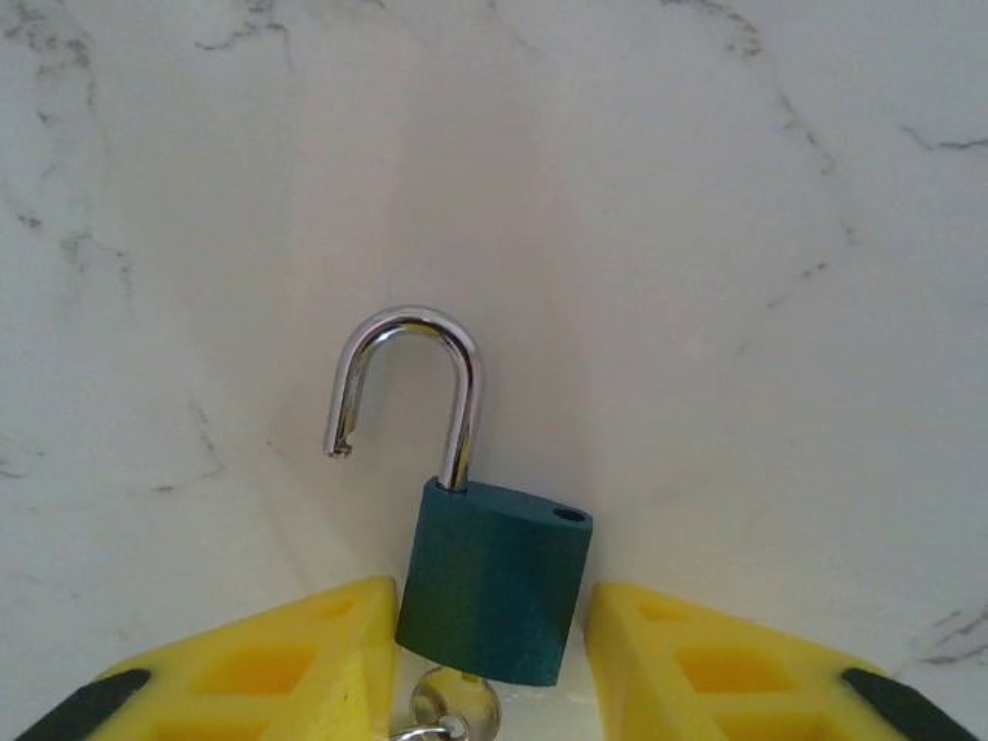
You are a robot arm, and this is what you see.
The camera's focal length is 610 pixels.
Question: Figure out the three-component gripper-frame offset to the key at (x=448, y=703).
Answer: left 0.008 meters, then down 0.015 meters, then back 0.005 meters

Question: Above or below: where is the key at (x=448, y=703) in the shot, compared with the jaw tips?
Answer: below

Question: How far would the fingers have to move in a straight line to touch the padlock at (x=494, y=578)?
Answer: 0.013 meters

